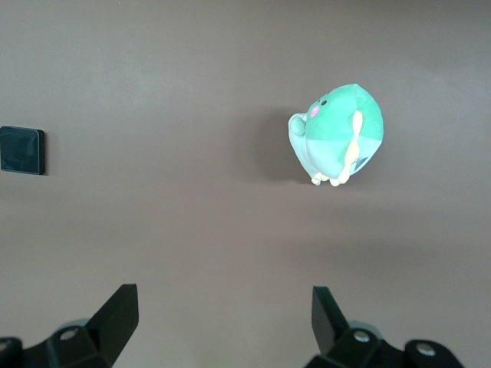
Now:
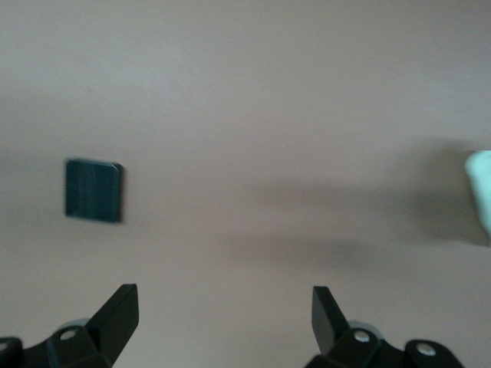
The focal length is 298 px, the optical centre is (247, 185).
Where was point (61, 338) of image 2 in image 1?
on the gripper
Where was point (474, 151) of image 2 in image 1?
[292, 114]
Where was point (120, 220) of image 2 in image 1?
[44, 172]
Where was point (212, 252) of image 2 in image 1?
[114, 194]
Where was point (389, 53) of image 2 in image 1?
[225, 46]
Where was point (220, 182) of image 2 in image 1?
[115, 142]
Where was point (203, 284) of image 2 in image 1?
[109, 219]
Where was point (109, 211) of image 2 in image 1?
[35, 166]
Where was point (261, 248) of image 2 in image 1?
[149, 190]
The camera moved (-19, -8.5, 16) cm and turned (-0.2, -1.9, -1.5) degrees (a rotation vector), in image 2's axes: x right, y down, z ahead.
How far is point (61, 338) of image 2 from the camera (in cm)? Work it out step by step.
Match in image 1: it moves with the camera, so can't triangulate
Depth by eye ≈ 10.3 cm
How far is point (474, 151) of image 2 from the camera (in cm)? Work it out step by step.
Match in image 1: (292, 114)
Lens distortion: small
With the camera's turn undone = (292, 114) rotated by (0.2, 1.9, 1.5) degrees = (304, 114)
Parallax in x = 304 - 474 = -170 px
Pixels from centre = 304 - 247 = 57 px
Depth = (focal length × move right - pixels from centre × move ahead) / parallax = (298 × (-19) - 57 × 16) / (-170) = (-5662 - 912) / (-170) = -6574 / (-170) = 38.7 cm
